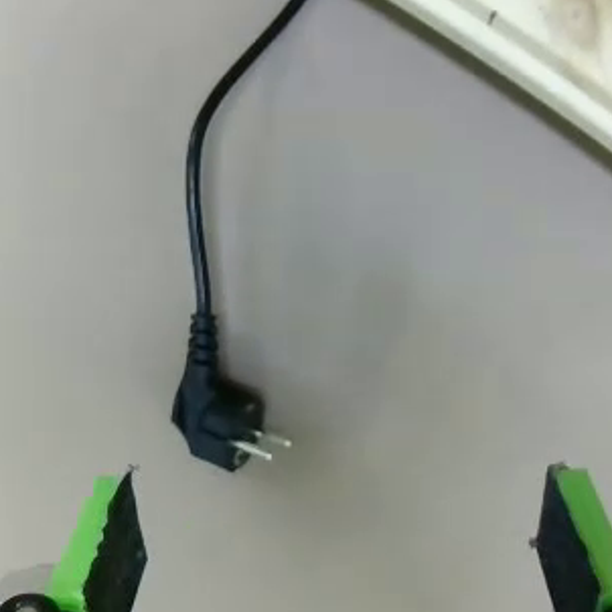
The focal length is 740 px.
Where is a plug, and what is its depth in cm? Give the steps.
Location: (219, 412)
Opposite edges: (173, 423), (238, 383)
Size in the image = √((238 − 173)² + (423 − 383)²) = 76 px
Real size ≈ 3.5 cm
Distance from the camera = focal length × real size ÷ size in the image = 740 × 3.5 ÷ 76 = 34.1 cm
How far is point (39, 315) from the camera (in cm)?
35.0
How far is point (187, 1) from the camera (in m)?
0.345
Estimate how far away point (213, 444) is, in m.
0.312
